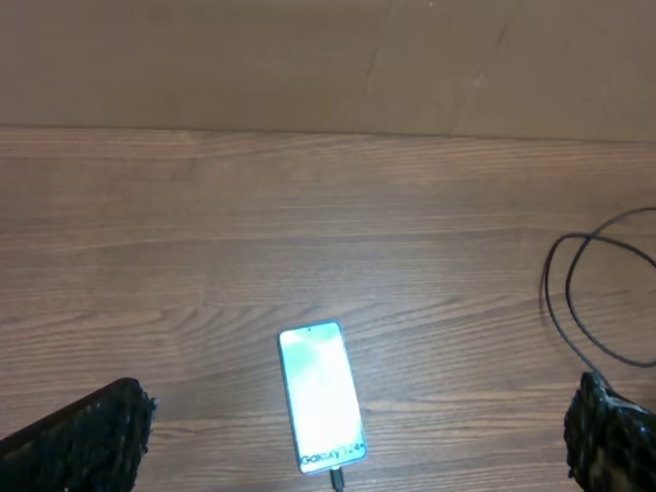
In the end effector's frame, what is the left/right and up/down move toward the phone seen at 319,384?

0.053 meters to the left, then 0.297 meters down

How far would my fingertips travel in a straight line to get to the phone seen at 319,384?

0.439 meters

